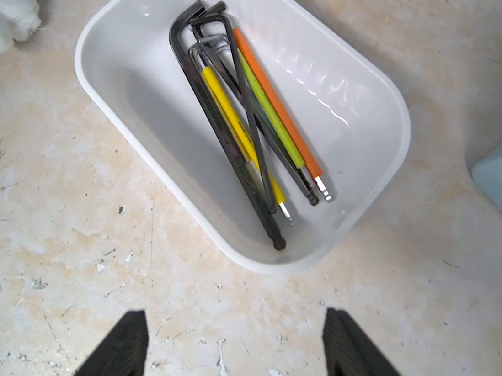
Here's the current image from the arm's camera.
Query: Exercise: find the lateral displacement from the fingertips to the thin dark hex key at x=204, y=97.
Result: 0.017 m left
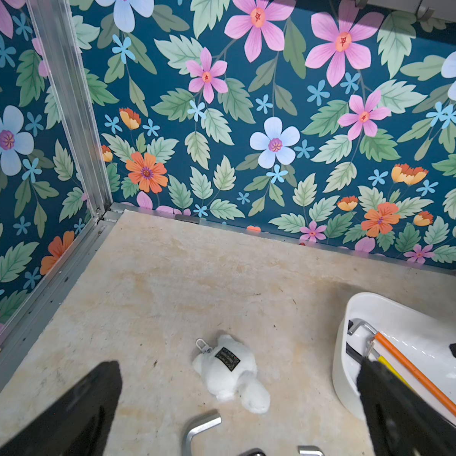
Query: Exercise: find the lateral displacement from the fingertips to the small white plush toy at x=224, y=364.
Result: 0.026 m left
